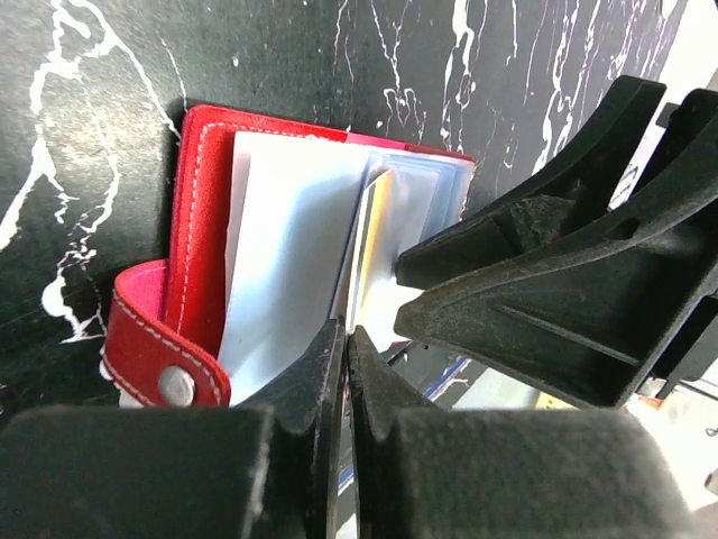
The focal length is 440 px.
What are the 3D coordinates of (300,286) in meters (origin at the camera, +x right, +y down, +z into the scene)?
(-0.018, 0.005, 0.158)

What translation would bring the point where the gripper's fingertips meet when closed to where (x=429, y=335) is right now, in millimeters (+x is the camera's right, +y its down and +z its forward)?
(31, 4, 15)

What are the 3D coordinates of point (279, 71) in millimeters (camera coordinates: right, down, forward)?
(-20, -58, 125)

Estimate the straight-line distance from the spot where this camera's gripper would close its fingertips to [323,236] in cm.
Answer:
3.4

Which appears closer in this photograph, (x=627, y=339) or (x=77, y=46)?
(x=77, y=46)

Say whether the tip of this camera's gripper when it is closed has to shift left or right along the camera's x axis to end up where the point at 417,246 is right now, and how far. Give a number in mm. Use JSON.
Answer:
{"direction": "right", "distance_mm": 31}

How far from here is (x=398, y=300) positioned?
21.1 centimetres

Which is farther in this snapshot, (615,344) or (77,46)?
(615,344)

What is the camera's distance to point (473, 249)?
18.7cm

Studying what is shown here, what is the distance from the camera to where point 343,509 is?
0.952 ft

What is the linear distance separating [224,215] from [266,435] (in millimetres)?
99

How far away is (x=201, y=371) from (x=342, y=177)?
88mm

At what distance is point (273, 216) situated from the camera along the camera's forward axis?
136 millimetres

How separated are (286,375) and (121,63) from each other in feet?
0.250

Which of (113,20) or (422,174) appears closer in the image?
(113,20)

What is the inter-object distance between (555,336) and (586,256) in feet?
0.115

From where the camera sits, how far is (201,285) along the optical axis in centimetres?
12.9

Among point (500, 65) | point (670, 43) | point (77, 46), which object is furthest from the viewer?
point (670, 43)

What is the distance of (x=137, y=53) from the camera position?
96 mm

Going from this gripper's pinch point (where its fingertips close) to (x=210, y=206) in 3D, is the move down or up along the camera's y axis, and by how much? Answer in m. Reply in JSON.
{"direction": "up", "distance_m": 0.037}

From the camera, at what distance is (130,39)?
0.094 metres

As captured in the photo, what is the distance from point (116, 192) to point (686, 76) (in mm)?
779

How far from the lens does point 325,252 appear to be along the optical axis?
6.43 inches

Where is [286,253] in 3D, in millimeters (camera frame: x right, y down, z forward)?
(-21, -6, 147)

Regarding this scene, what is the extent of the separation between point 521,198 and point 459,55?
2.75 inches

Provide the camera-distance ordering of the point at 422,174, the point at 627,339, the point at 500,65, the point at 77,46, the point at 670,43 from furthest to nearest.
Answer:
the point at 670,43 > the point at 500,65 > the point at 422,174 > the point at 627,339 > the point at 77,46

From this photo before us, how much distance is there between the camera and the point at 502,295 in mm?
152
